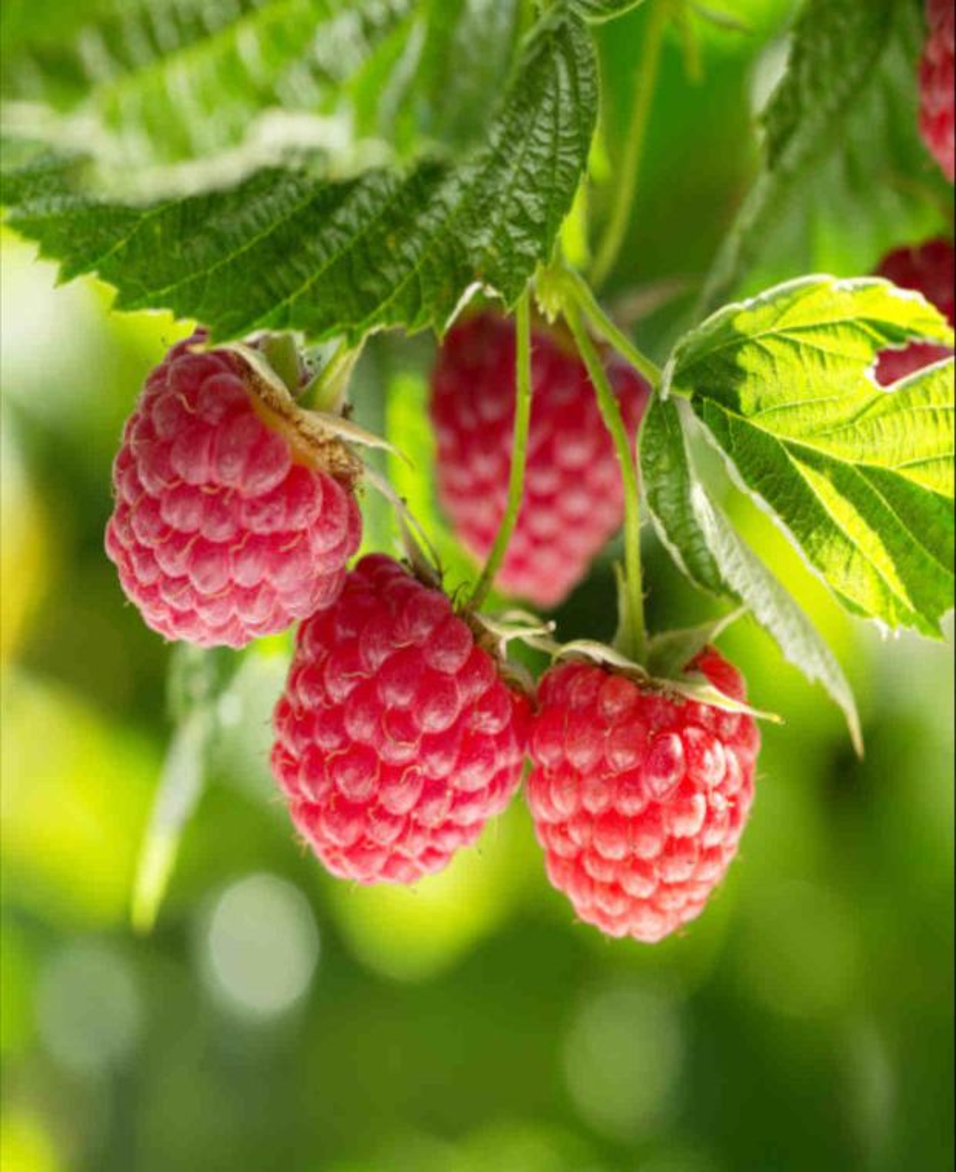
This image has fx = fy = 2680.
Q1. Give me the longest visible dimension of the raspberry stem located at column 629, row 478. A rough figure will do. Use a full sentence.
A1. The length of the raspberry stem located at column 629, row 478 is about 26 millimetres.

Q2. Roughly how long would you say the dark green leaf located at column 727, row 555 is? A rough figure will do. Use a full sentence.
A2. Based on the photo, the length of the dark green leaf located at column 727, row 555 is estimated at 26 millimetres.

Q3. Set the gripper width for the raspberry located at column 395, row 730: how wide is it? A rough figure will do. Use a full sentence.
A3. The raspberry located at column 395, row 730 is approximately 18 millimetres in width.

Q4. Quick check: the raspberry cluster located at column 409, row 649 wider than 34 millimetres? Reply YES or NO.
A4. YES

